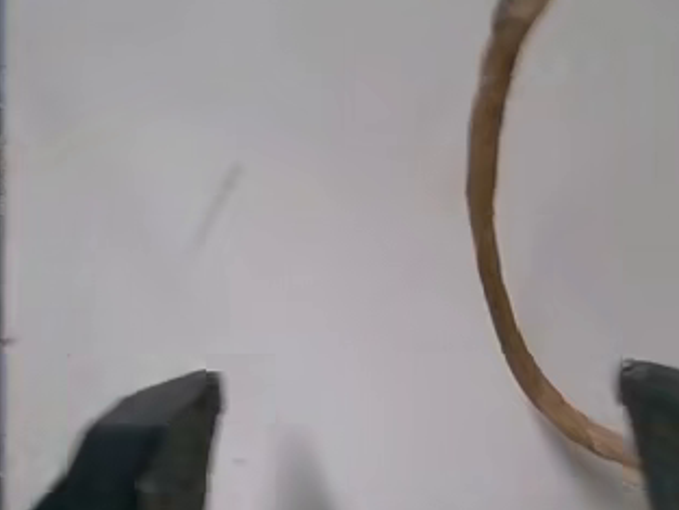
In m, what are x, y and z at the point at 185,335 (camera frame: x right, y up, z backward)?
(-0.028, -0.014, -0.154)

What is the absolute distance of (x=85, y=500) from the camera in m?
0.069

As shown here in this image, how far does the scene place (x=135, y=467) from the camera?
0.073m

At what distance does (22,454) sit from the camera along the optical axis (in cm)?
14.5

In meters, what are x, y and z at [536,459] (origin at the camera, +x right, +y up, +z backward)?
(0.030, -0.031, -0.128)

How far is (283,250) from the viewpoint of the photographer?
160mm

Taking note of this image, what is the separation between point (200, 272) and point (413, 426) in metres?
0.052

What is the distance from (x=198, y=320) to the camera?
0.155 m

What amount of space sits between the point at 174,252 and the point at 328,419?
0.048 metres

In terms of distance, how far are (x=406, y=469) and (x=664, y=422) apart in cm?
5.1

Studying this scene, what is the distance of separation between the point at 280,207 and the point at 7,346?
0.057 metres

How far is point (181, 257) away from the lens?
0.164m

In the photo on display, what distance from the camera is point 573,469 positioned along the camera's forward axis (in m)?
0.126

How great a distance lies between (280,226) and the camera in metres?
0.163

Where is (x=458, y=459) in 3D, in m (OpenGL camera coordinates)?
(0.018, -0.031, -0.131)

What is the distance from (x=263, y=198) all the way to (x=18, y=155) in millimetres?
57

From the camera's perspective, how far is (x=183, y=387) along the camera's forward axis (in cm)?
9.7

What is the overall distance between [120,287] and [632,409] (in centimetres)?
10.0
